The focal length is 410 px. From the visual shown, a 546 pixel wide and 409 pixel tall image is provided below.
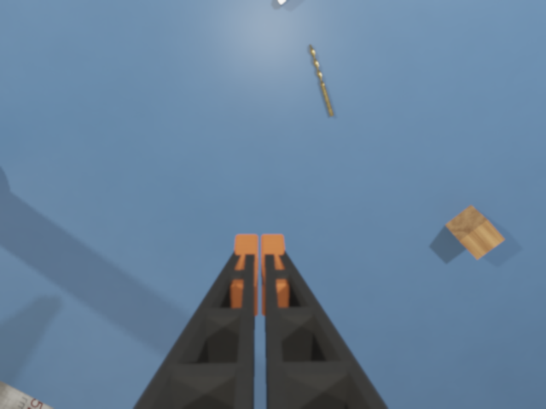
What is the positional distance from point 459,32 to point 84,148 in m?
0.328

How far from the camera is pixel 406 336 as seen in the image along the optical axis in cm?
47.6

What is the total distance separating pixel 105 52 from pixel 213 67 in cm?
8.5

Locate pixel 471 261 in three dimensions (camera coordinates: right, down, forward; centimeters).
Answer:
(21.0, 6.0, 43.2)

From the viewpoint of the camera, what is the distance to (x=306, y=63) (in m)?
0.333

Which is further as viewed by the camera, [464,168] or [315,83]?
[464,168]

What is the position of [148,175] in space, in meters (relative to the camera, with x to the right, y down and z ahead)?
(-0.112, -0.026, 0.369)

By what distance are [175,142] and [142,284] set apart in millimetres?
159

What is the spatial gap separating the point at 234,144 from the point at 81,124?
129mm

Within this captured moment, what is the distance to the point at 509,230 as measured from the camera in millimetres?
418

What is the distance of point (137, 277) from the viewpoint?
41.7cm

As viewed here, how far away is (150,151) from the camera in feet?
1.176

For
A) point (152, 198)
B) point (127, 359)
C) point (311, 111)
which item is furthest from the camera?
point (127, 359)

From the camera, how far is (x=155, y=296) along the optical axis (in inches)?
16.88

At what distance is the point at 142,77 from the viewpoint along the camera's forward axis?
33.1cm

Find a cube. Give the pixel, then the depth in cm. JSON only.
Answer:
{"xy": [474, 232], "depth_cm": 37.9}

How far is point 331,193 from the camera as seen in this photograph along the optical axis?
0.387 m

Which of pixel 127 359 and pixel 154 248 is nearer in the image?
pixel 154 248
